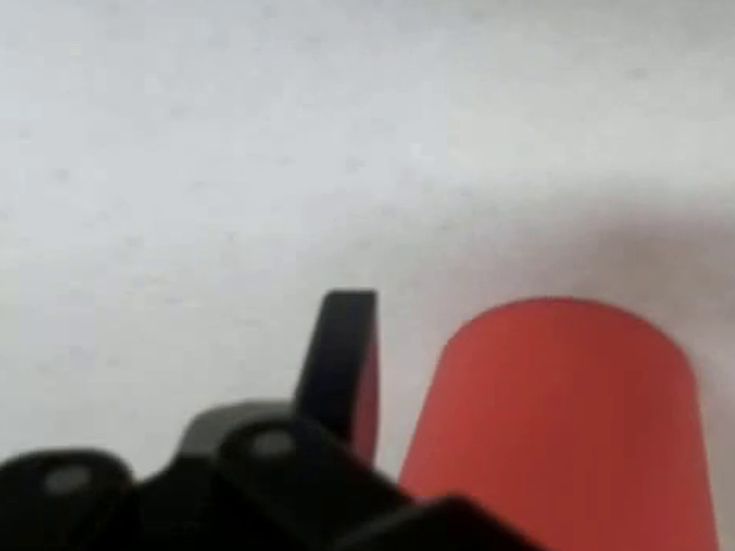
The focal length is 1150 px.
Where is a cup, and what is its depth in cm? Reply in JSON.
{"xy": [568, 427], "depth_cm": 20.7}
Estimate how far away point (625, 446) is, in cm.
20.7
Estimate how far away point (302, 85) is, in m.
0.217
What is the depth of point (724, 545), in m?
0.296
